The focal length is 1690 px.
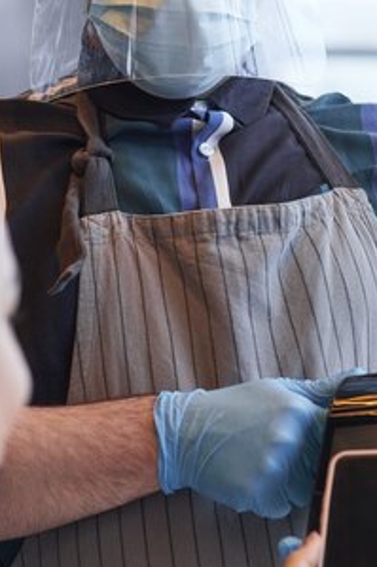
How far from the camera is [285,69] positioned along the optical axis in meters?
1.68

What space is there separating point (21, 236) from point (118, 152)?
0.13 meters

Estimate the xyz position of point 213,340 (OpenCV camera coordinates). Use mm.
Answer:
(22, 51, 1527)

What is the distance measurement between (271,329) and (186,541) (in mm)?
213

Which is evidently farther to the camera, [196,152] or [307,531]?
[196,152]

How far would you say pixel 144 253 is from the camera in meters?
1.54

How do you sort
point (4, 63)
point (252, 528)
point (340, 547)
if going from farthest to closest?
1. point (4, 63)
2. point (252, 528)
3. point (340, 547)

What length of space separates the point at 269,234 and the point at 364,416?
268 millimetres

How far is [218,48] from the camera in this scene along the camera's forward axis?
63.5 inches

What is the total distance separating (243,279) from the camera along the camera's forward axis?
153 cm

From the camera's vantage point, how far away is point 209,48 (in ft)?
5.28

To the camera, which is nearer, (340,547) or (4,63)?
(340,547)

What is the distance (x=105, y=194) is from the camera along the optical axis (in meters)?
1.55

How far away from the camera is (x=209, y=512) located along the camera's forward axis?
1.47 m

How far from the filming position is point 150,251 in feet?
5.06

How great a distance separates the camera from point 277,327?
5.07 ft

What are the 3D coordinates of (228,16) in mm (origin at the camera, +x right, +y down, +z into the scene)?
(38, -254, 1614)

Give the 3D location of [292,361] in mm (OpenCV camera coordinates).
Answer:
(95, 71, 1540)

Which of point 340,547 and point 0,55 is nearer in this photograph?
point 340,547

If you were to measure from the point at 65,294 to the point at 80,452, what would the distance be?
0.16 metres

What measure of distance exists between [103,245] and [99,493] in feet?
0.75

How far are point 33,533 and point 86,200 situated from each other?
0.31m

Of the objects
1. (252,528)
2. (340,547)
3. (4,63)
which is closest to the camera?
(340,547)
